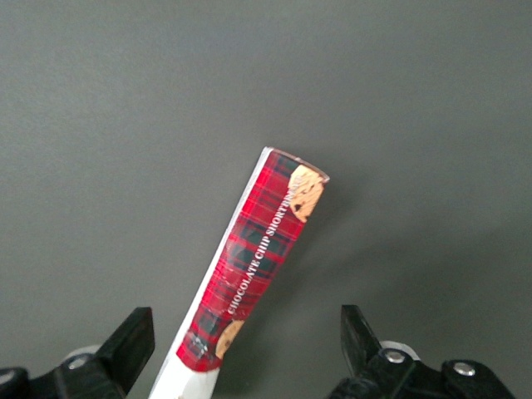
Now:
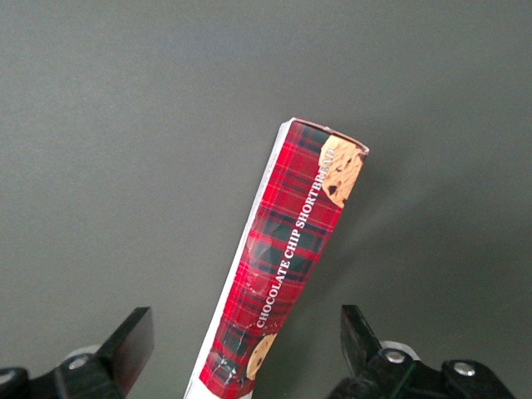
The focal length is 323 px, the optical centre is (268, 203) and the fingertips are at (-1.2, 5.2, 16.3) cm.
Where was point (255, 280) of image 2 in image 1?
[230, 275]
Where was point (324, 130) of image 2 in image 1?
[295, 161]
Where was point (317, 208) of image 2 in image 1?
[285, 221]
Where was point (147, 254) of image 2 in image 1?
[137, 249]
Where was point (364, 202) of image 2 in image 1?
[327, 219]
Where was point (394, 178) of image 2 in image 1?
[356, 201]
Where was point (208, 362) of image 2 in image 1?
[184, 340]
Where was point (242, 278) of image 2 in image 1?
[219, 272]
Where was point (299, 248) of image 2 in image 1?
[268, 251]
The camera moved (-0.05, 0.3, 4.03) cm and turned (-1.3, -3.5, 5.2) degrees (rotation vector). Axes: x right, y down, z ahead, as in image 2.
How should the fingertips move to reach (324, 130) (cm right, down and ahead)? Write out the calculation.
Match in image 1: (295, 161)
Lens distortion: small
Corrected for the turn = (295, 161) rotated by (1.3, 3.5, -5.2) degrees = (311, 150)
Parallax in y = 150 − 130 = 20 px
Pixels from centre = 150 − 203 = -53 px
Depth = (focal length × move down − pixels from centre × move ahead) / parallax = (323 × 0.3 − (-53) × 4.03) / 20 = (96.9 − (-213.59)) / 20 = 310.49 / 20 = 15.5 cm
Right of the camera = (x − centre x) × depth / focal length = (324 − 268) × 15.5 / 323 = 2.7 cm
Down from the camera = (y − centre y) × depth / focal length = (130 − 203) × 15.5 / 323 = -3.5 cm
Offset = (right, down, depth) − fingertips = (2.7, -3.5, 15.5) − (-1.2, 5.2, 16.3) = (3.9, -8.7, -0.8) cm
If I closed now, would that point be between the fingertips? no
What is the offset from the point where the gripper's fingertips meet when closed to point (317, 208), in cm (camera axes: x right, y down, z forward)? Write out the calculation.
Match in image 1: (285, 221)
Lens distortion: small
Corrected for the turn = (285, 221) rotated by (1.3, 3.5, -5.2) degrees = (306, 211)
Parallax in x = 306 − 317 = -11 px
Pixels from centre = 306 − 268 = 38 px
Depth = (focal length × move right − pixels from centre × move ahead) / parallax = (323 × (-0.05) − 38 × 4.03) / (-11) = (-16.15 − 153.14) / (-11) = -169.29 / (-11) = 15.4 cm
Right of the camera = (x − centre x) × depth / focal length = (317 − 268) × 15.4 / 323 = 2.3 cm
Down from the camera = (y − centre y) × depth / focal length = (208 − 203) × 15.4 / 323 = 0.2 cm
Offset = (right, down, depth) − fingertips = (2.3, 0.2, 15.4) − (-1.2, 5.2, 16.3) = (3.5, -5.0, -0.9) cm
If I closed now, would that point be between the fingertips? no
